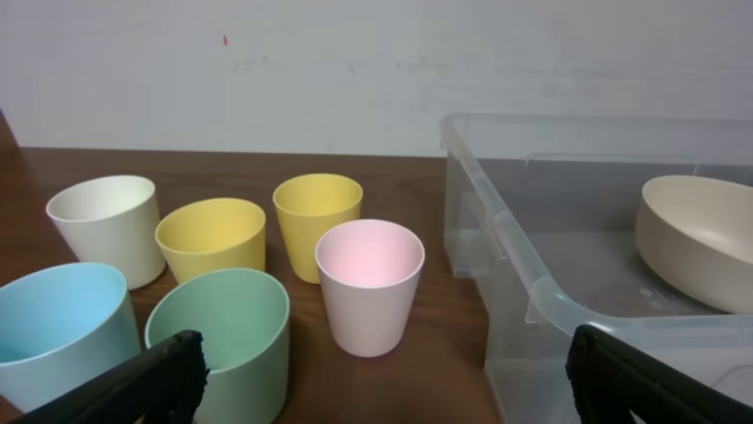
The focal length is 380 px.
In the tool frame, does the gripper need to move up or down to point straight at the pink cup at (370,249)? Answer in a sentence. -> To aim directly at the pink cup at (370,249), the end effector must shift, in its own frame, down.
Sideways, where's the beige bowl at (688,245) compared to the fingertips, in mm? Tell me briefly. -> For the beige bowl at (688,245): 254 millimetres right.
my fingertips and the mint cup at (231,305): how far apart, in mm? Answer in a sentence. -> The fingertips are 187 millimetres from the mint cup at (231,305).
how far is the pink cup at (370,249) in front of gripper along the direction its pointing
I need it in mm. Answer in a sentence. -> The pink cup at (370,249) is 189 millimetres ahead.
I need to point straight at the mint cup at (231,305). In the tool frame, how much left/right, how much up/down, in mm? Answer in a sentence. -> To line the gripper up with the mint cup at (231,305) in its own frame, it should move 97 millimetres left and 94 millimetres down.
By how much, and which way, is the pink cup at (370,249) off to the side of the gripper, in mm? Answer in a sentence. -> It's 7 millimetres left.
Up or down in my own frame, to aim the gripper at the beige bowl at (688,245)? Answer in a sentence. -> For pointing at the beige bowl at (688,245), the required vertical shift in the gripper frame is down.
